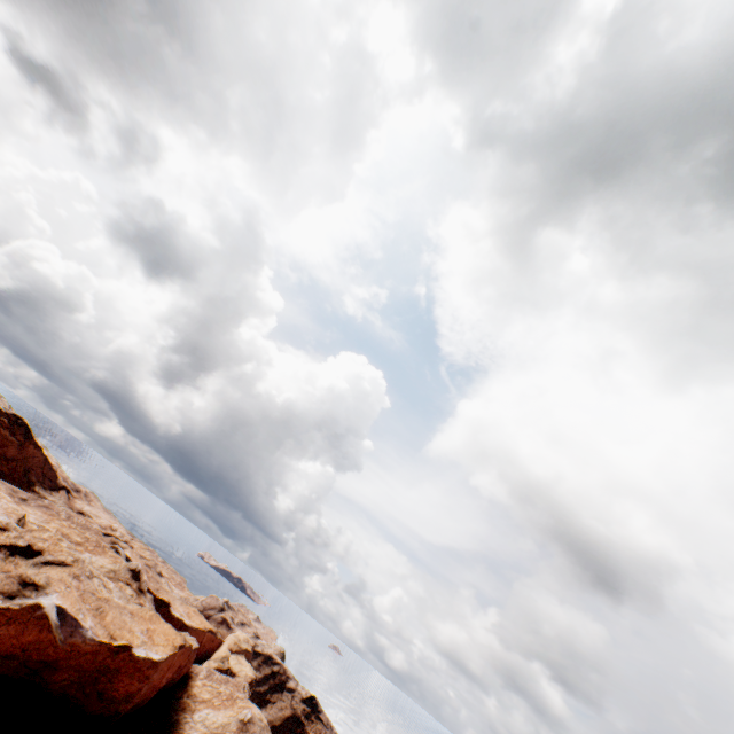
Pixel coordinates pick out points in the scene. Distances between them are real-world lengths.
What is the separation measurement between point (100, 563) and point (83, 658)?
24814 millimetres

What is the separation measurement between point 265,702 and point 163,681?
43944mm

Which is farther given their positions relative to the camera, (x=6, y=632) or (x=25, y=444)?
(x=25, y=444)

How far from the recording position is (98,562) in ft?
179

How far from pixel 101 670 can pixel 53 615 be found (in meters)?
9.62

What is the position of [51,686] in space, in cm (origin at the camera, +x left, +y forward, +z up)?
(2898, 3366, -2929)

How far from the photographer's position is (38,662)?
31969 mm

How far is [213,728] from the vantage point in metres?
47.9

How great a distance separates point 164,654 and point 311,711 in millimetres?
51768

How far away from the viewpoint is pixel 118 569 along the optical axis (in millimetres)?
55625

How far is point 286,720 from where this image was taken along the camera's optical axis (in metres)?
72.0

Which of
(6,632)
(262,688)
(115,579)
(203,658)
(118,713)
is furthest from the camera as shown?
(262,688)

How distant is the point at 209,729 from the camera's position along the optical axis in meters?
47.7

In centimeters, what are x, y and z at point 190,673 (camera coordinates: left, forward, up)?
(2713, 5656, -4728)

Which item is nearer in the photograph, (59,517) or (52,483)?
(59,517)

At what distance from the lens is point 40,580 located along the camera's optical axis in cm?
3344

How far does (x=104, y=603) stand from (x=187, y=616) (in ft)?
110

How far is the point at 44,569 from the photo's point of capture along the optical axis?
3875 centimetres

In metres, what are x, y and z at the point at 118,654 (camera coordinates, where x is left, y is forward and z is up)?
(24.57, 36.31, -28.43)

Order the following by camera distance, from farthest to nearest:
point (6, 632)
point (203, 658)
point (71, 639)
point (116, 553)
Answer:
1. point (203, 658)
2. point (116, 553)
3. point (71, 639)
4. point (6, 632)

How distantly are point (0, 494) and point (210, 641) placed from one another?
1800 inches

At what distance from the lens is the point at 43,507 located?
5544cm

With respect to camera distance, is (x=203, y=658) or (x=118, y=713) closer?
(x=118, y=713)
